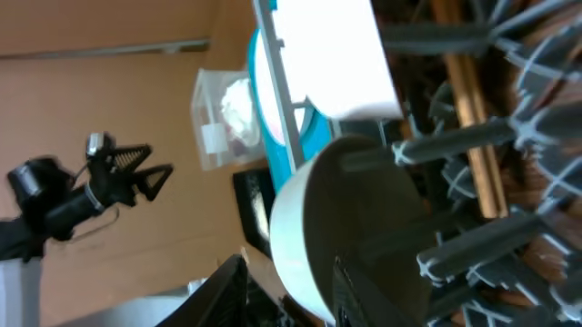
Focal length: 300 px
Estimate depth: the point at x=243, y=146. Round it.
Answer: Its depth is about 25 in.
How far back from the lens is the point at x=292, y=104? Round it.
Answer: Roughly 9 in from the viewpoint.
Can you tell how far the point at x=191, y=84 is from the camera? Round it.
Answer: About 42 in.
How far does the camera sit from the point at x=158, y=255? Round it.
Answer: 40 in from the camera.
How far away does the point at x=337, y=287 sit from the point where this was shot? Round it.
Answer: Looks like 3 in.
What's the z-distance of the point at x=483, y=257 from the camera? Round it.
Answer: Around 6 in.
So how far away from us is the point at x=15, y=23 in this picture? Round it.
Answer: 29 in, roughly.
